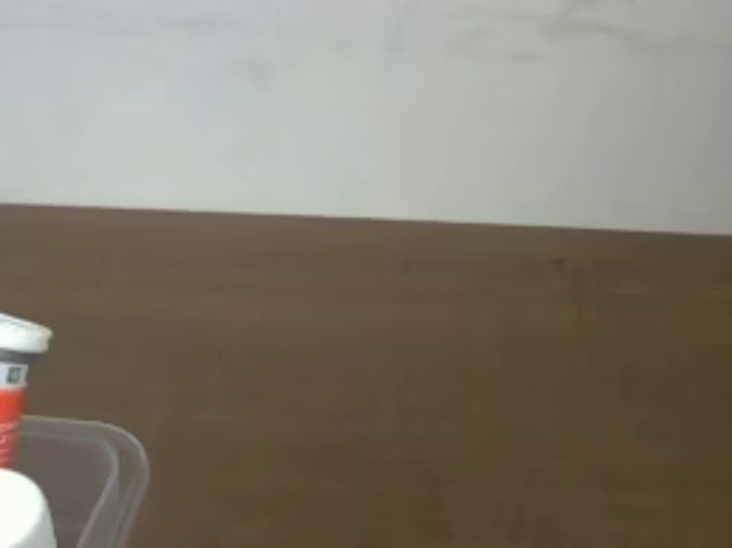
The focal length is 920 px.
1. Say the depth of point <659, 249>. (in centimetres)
60.5 cm
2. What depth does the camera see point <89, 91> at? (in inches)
23.6 in
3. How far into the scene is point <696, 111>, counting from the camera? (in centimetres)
59.5 cm
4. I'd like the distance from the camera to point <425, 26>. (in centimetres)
57.6 cm
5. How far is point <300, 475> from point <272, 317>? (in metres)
0.137 m
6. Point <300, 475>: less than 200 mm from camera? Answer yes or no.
No
